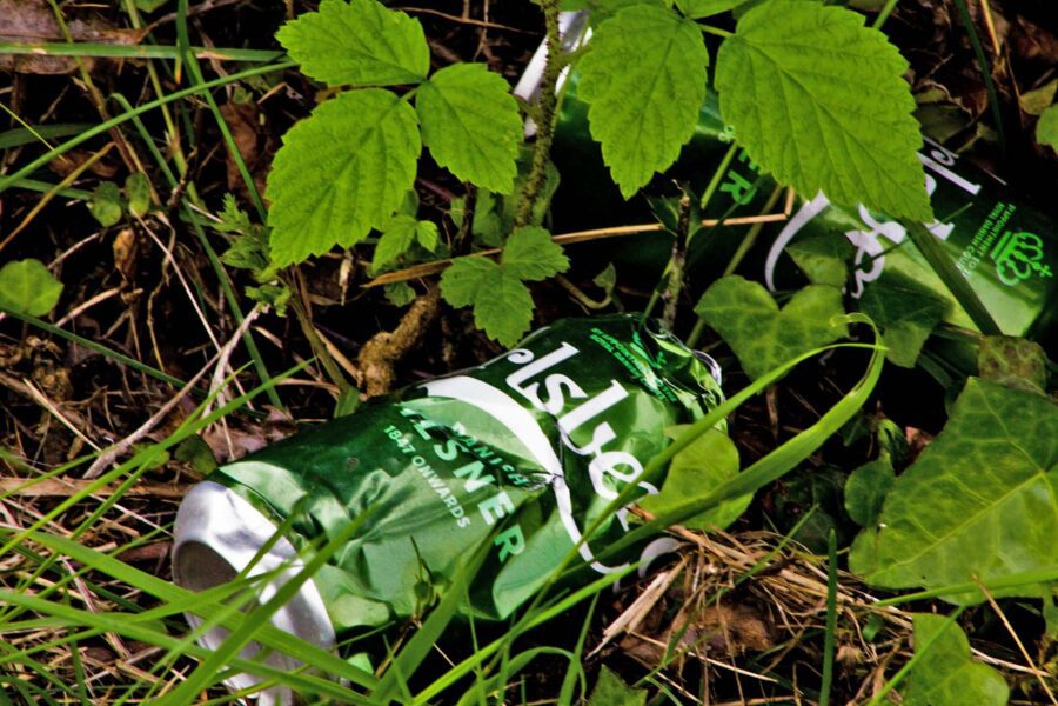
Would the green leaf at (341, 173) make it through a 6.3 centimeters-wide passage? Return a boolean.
True
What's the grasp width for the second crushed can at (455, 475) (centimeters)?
6.2 centimeters.
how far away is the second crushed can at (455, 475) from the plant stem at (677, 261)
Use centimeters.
10.1 centimeters.
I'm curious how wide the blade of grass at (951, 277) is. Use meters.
0.006 meters.
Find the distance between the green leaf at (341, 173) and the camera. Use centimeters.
38.1 centimeters.
